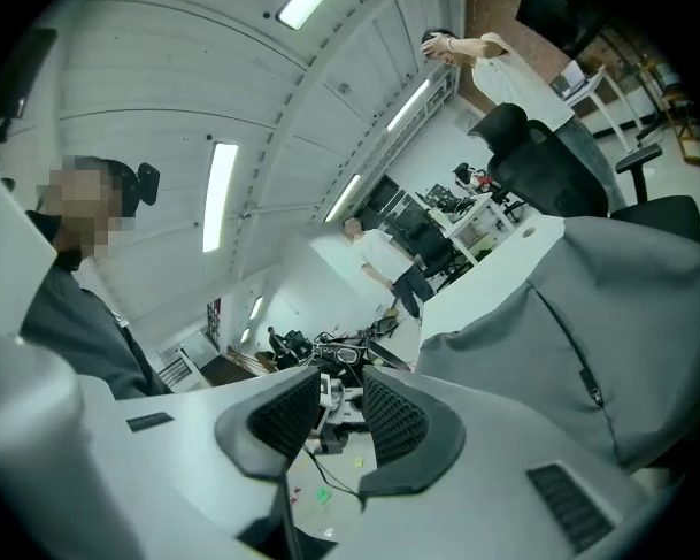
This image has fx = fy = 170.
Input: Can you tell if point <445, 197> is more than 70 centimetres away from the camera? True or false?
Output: true
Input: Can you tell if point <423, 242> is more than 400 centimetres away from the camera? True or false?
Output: false
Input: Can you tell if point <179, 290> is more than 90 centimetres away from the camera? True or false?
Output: true
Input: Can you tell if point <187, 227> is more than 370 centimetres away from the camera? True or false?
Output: false
